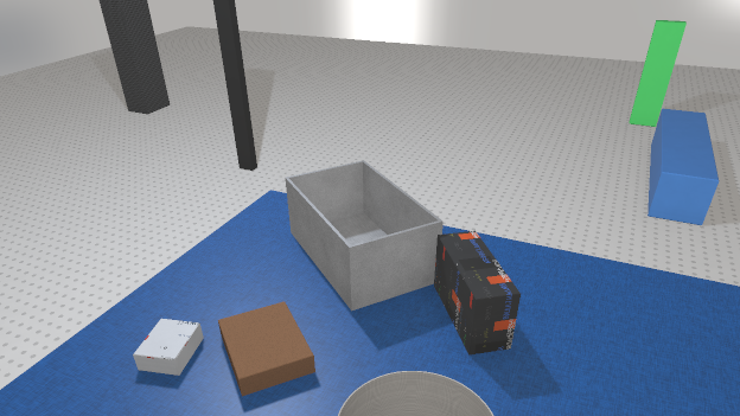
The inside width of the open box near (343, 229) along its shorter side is 140 millimeters.
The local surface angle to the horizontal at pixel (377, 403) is 90°.
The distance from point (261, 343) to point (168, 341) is 120 millimeters.
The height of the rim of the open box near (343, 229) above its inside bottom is 104 millimeters.
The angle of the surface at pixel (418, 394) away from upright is 0°.
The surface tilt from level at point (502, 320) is 90°.
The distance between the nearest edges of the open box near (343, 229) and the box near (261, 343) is 88 millimeters.
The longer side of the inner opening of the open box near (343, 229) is 242 millimeters.
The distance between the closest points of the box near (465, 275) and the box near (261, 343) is 198 millimeters.
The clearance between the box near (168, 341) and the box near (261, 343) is 24 millimeters.
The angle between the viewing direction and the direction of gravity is 62°.
